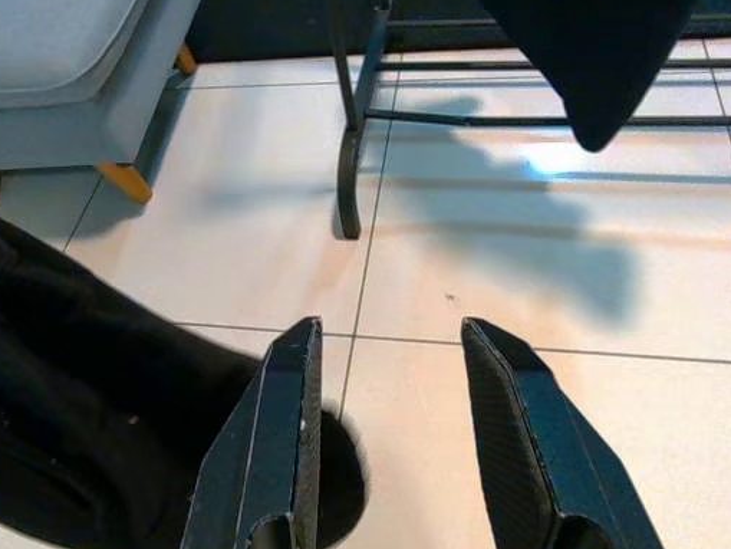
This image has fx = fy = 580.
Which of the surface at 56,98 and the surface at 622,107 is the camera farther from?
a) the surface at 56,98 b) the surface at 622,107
a

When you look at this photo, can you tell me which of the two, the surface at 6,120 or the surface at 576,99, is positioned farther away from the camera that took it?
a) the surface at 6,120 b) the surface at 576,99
a

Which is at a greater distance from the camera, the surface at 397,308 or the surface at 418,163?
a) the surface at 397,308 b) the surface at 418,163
b

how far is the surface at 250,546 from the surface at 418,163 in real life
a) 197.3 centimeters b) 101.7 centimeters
b

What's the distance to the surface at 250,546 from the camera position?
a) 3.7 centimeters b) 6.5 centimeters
b

